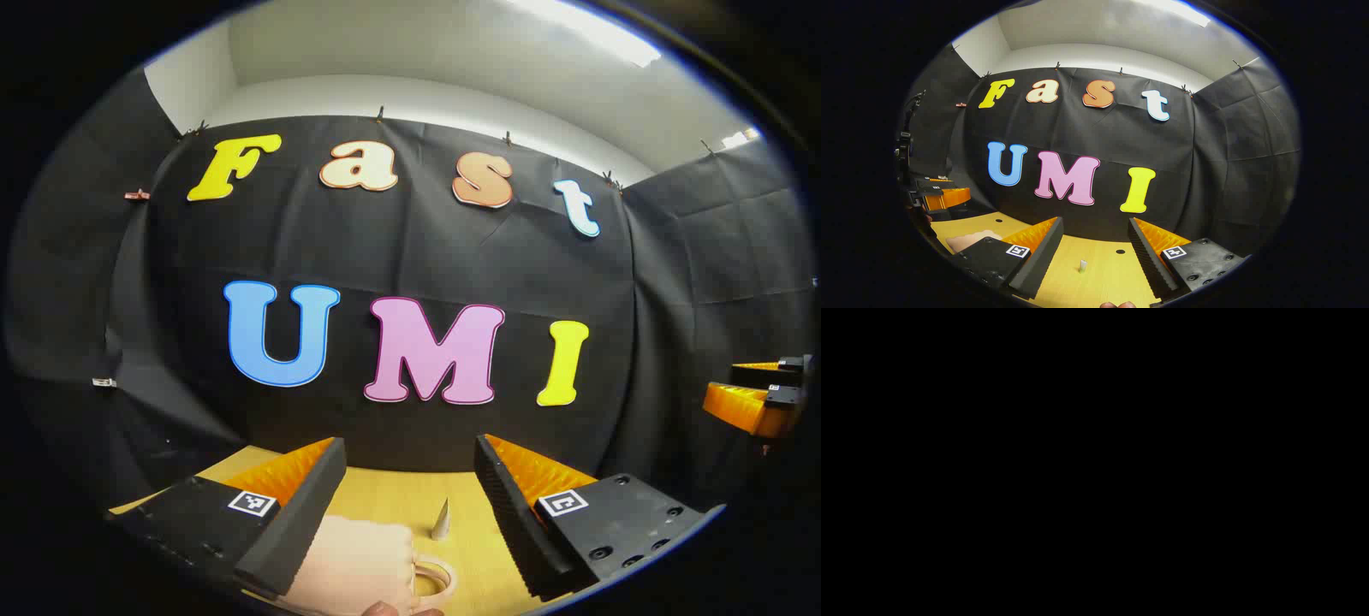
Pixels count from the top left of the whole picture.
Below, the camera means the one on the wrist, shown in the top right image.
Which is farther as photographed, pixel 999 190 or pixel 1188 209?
pixel 999 190

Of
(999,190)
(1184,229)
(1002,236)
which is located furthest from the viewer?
(999,190)

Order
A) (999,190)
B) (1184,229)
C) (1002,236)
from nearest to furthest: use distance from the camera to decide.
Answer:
(1002,236), (1184,229), (999,190)

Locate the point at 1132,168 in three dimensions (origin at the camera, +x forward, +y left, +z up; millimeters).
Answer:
(719, -196, -68)

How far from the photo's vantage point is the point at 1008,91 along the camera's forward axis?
0.766 metres

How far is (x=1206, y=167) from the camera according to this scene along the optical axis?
2.040ft

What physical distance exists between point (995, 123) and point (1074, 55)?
91.8 centimetres

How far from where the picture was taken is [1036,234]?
0.093 metres

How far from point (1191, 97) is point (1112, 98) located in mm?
657

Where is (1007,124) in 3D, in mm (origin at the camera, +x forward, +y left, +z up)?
(744, 596, 250)

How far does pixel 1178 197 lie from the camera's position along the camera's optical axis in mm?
693

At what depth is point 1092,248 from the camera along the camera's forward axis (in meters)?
0.630

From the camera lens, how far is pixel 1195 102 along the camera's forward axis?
0.738 m

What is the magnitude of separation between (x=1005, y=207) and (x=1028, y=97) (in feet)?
2.978

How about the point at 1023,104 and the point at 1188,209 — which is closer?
the point at 1188,209

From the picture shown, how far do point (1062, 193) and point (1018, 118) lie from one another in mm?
620

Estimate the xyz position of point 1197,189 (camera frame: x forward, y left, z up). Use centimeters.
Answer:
(64.5, -61.6, -22.2)

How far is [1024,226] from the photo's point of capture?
2.479 feet

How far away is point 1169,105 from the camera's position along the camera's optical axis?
755 millimetres

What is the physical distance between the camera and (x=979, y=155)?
2.415 ft

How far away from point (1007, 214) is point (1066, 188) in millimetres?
614

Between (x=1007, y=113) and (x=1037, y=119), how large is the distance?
26.3cm
